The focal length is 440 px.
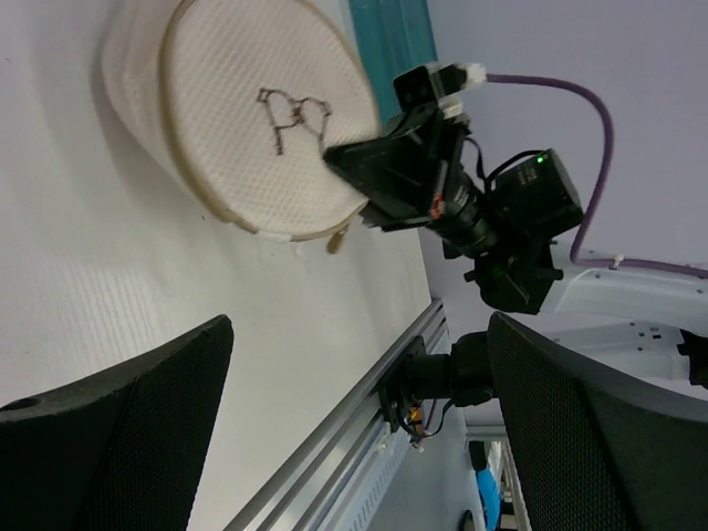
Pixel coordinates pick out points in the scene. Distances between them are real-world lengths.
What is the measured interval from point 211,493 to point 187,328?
0.358ft

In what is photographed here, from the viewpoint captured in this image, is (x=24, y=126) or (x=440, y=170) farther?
(x=440, y=170)

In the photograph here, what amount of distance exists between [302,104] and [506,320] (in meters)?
0.200

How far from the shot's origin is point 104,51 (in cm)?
24.9

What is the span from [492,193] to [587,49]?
554 millimetres

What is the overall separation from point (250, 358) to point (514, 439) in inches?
9.81

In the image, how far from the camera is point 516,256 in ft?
1.312

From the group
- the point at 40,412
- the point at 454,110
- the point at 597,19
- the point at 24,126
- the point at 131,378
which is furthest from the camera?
the point at 597,19

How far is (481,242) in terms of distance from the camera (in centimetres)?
39.2

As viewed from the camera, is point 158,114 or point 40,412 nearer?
point 40,412

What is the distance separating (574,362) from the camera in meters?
0.099

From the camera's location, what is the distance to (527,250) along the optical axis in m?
0.394

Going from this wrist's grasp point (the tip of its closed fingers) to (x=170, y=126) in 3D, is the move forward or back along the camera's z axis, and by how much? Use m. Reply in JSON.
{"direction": "forward", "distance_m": 0.062}

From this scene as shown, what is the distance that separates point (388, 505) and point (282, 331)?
0.296 meters

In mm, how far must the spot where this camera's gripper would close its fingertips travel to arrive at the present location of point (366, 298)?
412

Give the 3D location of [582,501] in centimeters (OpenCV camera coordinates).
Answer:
(4.4, 4.7, 8.5)

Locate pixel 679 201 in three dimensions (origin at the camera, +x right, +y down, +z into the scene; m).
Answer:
(0.540, -0.111, 0.725)

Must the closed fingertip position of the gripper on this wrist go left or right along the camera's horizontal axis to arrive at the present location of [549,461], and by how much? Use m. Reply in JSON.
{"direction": "right", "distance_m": 0.046}

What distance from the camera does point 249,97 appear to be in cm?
24.4

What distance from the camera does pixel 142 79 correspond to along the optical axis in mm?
215

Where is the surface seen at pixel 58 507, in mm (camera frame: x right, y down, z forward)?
(-47, 37, 66)

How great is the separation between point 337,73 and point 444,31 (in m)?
0.629

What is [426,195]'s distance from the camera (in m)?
0.319

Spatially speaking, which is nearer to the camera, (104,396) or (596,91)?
(104,396)

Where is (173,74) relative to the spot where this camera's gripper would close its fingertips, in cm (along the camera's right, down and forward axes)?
(-9.0, -11.3, 6.1)

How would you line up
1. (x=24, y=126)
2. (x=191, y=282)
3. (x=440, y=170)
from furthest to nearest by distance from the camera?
(x=440, y=170) → (x=191, y=282) → (x=24, y=126)

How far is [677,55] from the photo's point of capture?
2.270 ft
